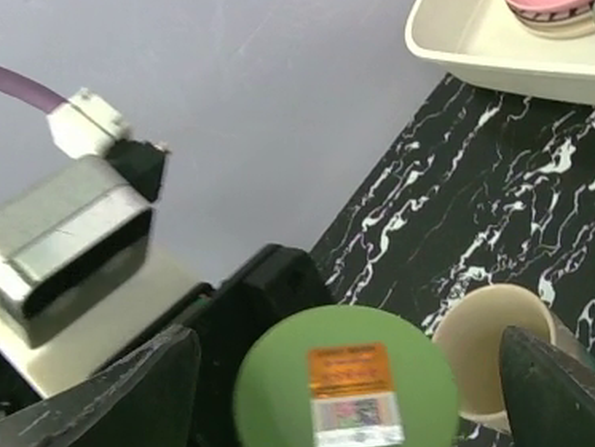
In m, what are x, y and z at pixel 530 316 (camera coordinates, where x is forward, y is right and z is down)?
(0.408, 0.158, 0.063)

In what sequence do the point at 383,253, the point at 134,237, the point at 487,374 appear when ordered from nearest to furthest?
the point at 134,237
the point at 487,374
the point at 383,253

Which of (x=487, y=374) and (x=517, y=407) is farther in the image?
(x=487, y=374)

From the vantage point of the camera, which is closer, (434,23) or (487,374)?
(487,374)

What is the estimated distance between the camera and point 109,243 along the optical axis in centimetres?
16.5

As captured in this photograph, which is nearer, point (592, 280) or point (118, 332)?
point (118, 332)

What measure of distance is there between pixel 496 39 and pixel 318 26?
0.212 m

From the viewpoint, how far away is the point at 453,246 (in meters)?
0.636

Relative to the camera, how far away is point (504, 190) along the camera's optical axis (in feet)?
2.041

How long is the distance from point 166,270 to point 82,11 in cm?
51.9

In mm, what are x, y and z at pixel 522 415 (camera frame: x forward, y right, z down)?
(125, 47, 40)

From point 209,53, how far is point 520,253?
39.6 cm

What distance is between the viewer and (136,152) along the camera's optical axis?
0.185 metres

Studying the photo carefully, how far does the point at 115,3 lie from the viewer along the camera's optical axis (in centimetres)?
64.8

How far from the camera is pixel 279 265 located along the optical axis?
20.3cm

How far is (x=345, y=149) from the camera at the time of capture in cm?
82.2

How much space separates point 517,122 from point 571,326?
0.247 metres

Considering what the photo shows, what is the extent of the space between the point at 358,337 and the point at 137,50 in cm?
59.8

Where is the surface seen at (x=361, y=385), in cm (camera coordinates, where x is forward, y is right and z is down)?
(13.5, 1.4, 3.5)

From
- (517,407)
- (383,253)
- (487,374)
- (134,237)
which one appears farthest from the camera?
(383,253)

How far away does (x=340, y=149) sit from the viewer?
32.25 inches

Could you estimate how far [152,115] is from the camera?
0.707m

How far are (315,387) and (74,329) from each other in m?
0.084
